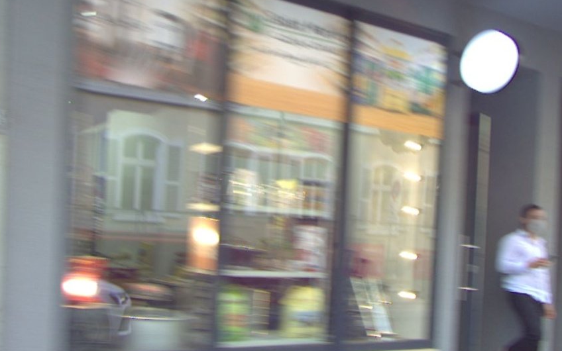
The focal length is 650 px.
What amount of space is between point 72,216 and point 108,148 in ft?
30.3

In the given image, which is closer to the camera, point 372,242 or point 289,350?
point 289,350

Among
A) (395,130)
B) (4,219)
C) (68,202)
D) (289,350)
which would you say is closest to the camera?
(4,219)

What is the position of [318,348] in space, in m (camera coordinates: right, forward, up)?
(0.30, 5.17, -1.33)

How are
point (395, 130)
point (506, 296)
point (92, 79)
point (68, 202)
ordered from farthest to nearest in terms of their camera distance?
1. point (506, 296)
2. point (395, 130)
3. point (68, 202)
4. point (92, 79)

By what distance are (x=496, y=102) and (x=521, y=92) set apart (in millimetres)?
288

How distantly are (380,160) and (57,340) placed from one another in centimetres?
382

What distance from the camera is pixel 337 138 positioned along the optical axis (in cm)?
545

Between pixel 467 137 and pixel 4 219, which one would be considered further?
pixel 467 137

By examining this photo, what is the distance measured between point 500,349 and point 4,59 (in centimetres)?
510

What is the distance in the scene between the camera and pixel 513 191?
22.9 feet

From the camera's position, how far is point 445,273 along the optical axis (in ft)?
19.8

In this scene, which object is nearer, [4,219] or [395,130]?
[4,219]

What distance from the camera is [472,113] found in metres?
7.46

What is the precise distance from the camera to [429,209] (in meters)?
5.97

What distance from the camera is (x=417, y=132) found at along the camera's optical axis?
19.5 ft

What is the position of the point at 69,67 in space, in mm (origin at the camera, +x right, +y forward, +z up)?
(-1334, 4092, 651)

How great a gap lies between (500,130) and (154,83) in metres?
4.13

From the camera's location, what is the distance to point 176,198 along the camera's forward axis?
11778 millimetres

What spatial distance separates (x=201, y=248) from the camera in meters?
4.77

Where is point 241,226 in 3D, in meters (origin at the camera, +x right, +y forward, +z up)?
(-0.80, 13.12, -1.00)

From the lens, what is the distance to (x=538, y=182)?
691 centimetres

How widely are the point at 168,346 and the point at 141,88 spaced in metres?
1.85
